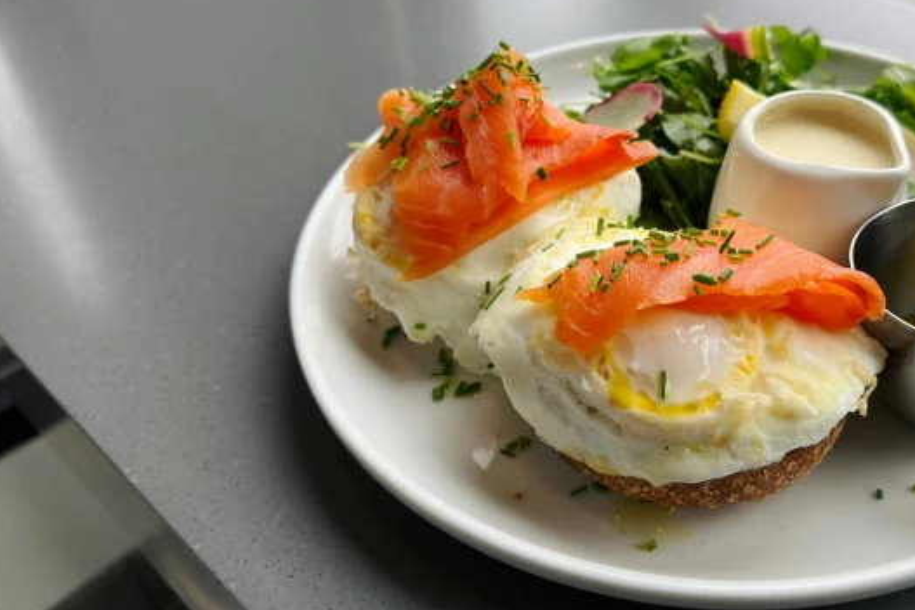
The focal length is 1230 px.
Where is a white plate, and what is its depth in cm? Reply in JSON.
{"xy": [749, 536], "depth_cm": 34.7}
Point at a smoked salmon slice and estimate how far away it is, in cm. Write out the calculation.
Pixel: (702, 280)
Endpoints: (518, 298), (868, 277)
Span in pixels = sqrt((868 - 518)^2 + (298 - 277)^2) = 351 px
Actual span ≈ 9.7 cm
Depth = focal length * actual span / span in pixels = 1230 * 9.7 / 351 = 34.0 cm
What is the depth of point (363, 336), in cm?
40.7
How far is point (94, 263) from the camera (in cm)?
47.1
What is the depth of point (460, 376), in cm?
39.9
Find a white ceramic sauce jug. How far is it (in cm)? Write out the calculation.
Pixel: (811, 183)
Endpoints: (714, 190), (908, 160)
Span in pixels = sqrt((908 - 714)^2 + (190 - 160)^2) = 196 px
Actual span ≈ 6.5 cm
Depth = focal length * actual span / span in pixels = 1230 * 6.5 / 196 = 40.8 cm
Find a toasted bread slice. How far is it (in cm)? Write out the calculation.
Pixel: (724, 484)
Endpoints: (565, 459), (832, 445)
Span in pixels = sqrt((832 - 565)^2 + (459 - 445)^2) = 267 px
Actual span ≈ 7.4 cm
Depth = focal length * actual span / span in pixels = 1230 * 7.4 / 267 = 34.1 cm
